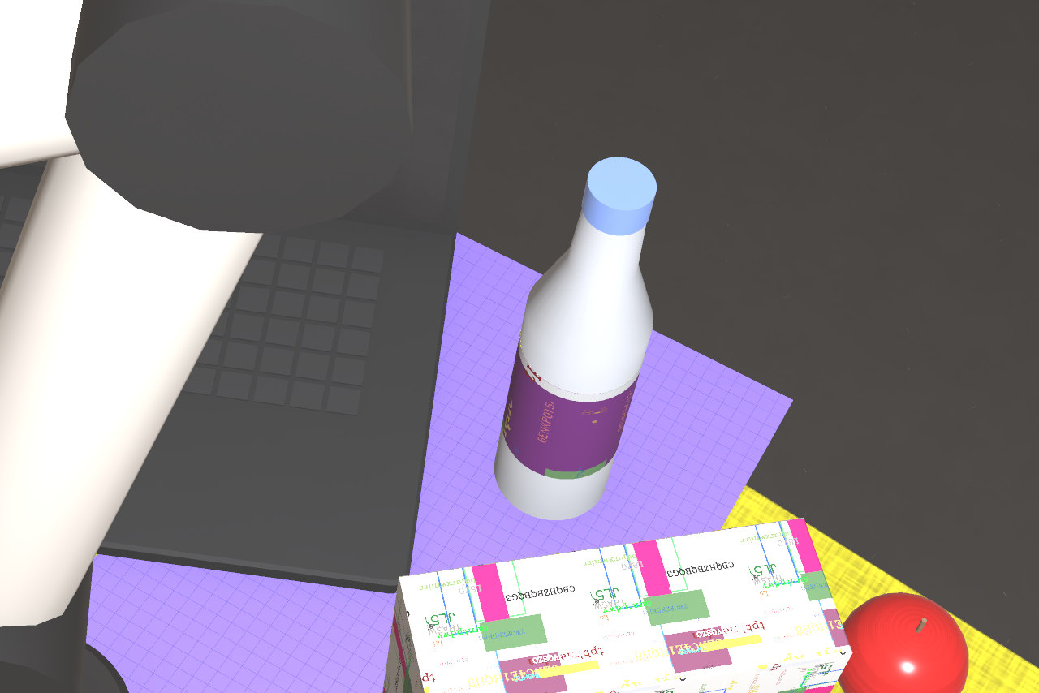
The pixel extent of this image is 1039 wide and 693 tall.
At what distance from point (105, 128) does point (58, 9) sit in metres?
0.03

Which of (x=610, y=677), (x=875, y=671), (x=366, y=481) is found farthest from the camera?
(x=366, y=481)

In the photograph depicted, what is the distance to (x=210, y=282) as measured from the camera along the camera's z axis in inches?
22.05

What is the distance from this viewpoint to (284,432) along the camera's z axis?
997 mm

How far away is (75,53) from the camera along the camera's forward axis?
47.4cm

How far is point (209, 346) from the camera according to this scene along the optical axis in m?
1.02

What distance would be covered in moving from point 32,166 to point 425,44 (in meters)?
0.24

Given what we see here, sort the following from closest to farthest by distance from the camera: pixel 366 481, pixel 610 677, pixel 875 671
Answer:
1. pixel 610 677
2. pixel 875 671
3. pixel 366 481

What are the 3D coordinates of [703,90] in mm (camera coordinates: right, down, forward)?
(197, -275, 2084)

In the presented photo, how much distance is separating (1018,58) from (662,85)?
417 mm

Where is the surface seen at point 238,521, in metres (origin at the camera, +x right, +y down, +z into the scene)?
(-0.139, 0.087, 0.963)

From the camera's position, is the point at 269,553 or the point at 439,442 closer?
the point at 269,553

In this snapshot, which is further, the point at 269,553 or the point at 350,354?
the point at 350,354

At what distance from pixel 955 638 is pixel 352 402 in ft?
1.07

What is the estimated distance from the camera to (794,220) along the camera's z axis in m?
1.99

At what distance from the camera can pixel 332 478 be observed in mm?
984

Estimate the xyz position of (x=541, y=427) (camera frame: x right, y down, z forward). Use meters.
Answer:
(0.010, 0.039, 0.937)

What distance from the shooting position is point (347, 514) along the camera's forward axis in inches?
38.28

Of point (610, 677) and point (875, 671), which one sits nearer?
point (610, 677)

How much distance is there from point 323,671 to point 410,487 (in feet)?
0.35

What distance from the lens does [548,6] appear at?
213.1 cm

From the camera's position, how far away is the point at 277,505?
97.1 cm

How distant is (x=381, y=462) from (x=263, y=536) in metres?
0.07
